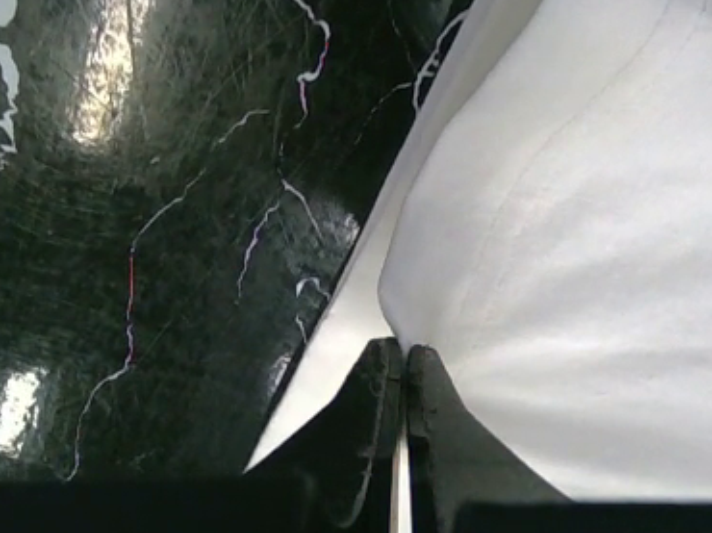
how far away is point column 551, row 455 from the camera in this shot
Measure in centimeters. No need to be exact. 18
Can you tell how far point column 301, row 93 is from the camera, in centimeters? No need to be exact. 15
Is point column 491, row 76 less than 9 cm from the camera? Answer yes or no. no
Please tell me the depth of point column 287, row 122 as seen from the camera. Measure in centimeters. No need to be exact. 15
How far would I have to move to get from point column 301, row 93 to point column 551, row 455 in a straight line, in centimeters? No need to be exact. 11
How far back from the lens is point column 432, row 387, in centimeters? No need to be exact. 11
